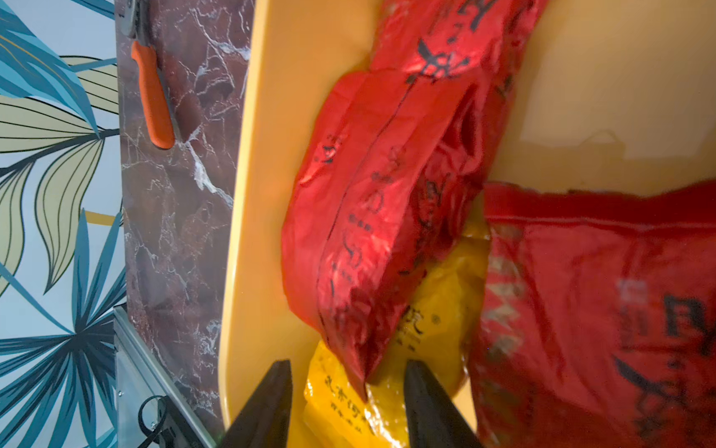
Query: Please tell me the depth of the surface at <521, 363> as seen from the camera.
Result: ~81 mm
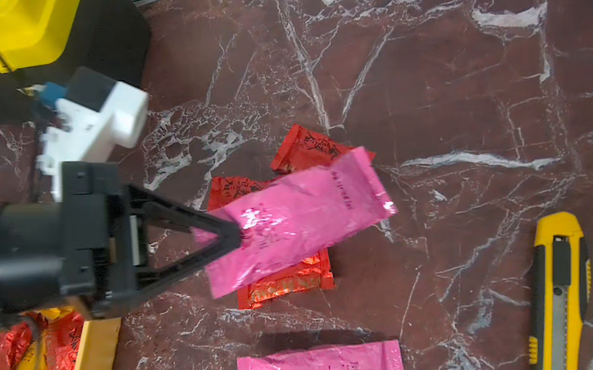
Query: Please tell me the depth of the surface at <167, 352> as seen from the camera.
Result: ~374 mm
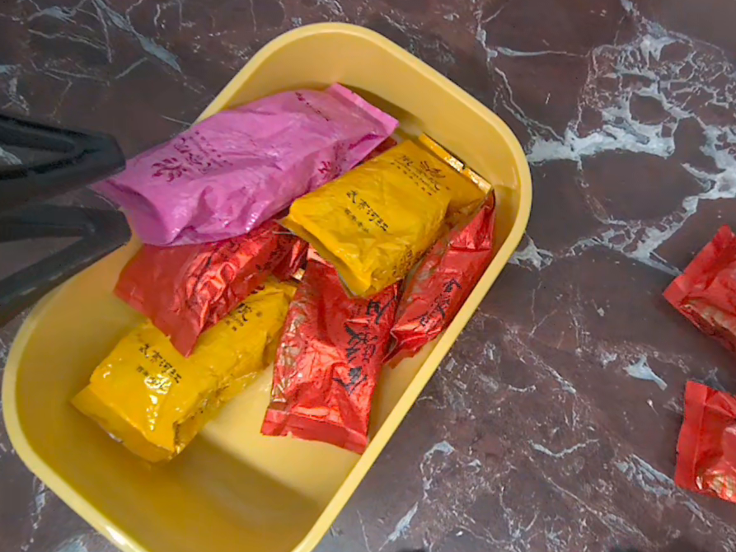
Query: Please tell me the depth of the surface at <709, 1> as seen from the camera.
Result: ~334 mm
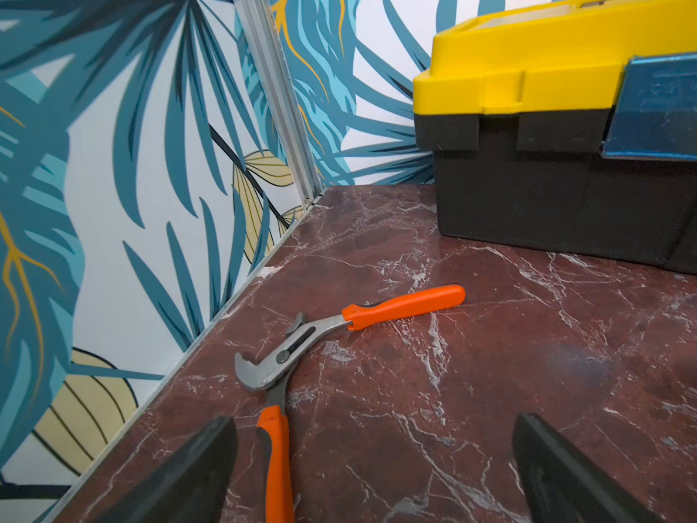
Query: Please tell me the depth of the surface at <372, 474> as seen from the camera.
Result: ~180 mm
